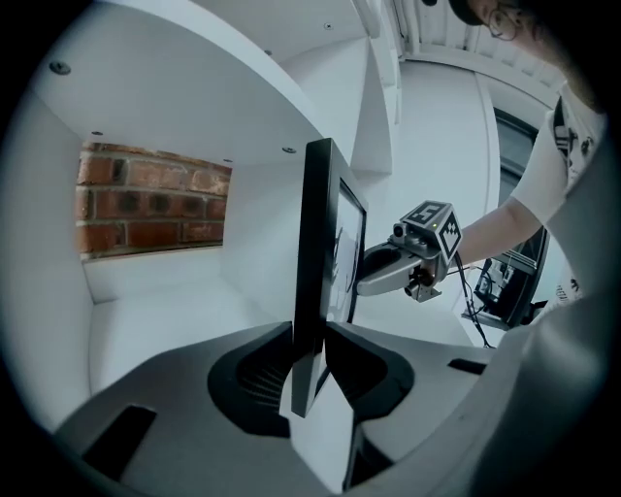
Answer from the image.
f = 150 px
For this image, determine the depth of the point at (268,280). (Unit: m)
0.214 m
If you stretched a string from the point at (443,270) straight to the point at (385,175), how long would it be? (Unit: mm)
720 mm
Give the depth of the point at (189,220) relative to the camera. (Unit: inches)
10.8 in
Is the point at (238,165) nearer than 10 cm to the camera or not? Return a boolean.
false
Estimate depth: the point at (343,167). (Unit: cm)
9.5 cm
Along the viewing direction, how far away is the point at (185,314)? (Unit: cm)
16.8 cm
